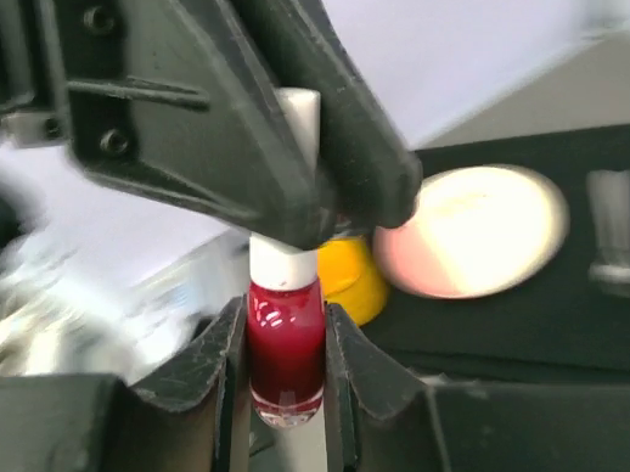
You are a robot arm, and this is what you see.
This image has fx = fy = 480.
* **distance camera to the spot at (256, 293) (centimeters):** 11.5
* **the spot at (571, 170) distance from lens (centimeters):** 61.2
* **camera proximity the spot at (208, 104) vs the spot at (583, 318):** spot at (208, 104)
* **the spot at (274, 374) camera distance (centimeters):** 11.6
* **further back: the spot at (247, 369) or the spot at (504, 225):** spot at (504, 225)
